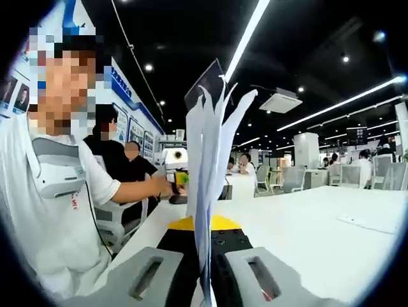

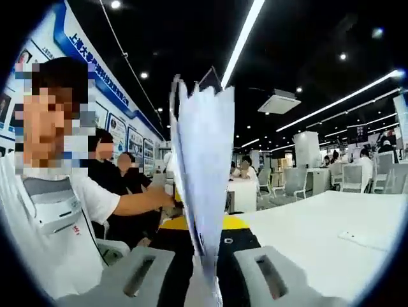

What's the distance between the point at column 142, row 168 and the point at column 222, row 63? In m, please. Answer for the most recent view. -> 3.21 m
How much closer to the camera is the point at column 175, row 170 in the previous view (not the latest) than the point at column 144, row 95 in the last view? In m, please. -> 2.62 m
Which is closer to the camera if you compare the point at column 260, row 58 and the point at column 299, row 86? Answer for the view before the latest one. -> the point at column 260, row 58
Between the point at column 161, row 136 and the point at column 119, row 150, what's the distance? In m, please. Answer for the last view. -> 3.25 m
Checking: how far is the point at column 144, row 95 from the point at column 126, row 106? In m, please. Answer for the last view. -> 0.90 m
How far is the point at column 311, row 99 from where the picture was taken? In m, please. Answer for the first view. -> 2.81 m
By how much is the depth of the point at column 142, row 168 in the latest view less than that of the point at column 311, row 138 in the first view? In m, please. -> 1.87 m
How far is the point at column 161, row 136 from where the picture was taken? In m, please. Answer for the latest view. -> 5.30 m
